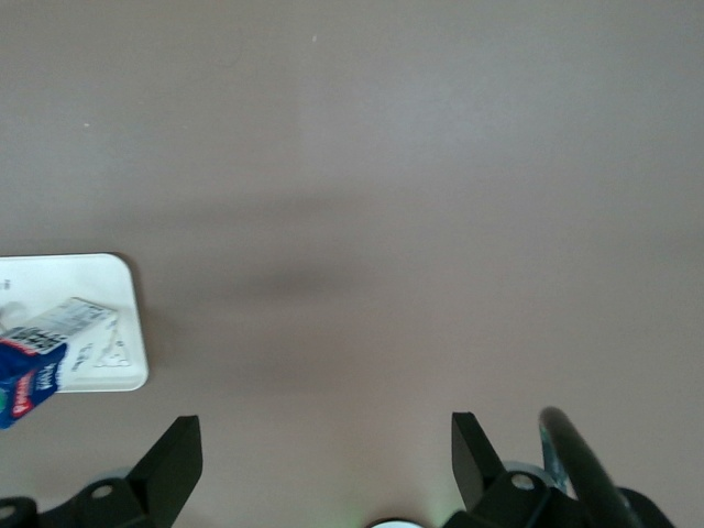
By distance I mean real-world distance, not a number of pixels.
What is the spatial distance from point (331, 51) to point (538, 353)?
51.7 centimetres

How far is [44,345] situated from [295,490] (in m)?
0.45

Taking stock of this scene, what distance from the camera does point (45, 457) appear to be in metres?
0.71

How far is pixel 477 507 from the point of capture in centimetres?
9.5

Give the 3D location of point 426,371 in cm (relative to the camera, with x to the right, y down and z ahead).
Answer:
(10.9, 16.1, 65.0)

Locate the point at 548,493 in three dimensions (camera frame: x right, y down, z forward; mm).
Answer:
(46, 54, 100)

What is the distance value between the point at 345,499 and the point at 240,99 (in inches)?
25.63

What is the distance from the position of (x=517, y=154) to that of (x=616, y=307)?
271 mm

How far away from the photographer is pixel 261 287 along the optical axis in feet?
2.04

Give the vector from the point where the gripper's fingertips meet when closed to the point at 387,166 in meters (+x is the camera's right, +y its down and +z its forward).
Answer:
(0.055, -0.193, 0.410)

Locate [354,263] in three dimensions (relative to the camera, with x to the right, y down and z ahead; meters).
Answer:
(0.000, -0.003, 0.610)

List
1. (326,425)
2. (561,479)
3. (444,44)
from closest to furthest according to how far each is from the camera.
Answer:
(561,479)
(444,44)
(326,425)

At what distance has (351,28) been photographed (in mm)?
531

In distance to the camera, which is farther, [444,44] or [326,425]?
[326,425]

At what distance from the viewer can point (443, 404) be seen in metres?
0.66

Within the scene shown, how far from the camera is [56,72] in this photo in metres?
0.56

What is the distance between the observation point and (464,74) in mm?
541

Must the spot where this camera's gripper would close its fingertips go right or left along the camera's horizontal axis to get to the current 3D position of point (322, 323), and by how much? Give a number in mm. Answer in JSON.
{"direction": "left", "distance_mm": 36}

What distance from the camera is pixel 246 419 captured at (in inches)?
26.84

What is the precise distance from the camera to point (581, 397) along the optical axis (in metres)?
0.66

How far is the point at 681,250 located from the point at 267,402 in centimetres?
64.6

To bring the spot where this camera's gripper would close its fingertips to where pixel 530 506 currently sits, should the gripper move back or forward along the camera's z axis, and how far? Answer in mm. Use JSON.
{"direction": "back", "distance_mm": 68}

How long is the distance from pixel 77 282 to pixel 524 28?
70.6 cm

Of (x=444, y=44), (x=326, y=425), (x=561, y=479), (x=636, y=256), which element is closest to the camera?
(x=561, y=479)

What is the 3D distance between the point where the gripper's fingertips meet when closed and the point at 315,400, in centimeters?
53.0

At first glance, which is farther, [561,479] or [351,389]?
[351,389]

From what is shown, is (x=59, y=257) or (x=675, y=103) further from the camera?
(x=59, y=257)
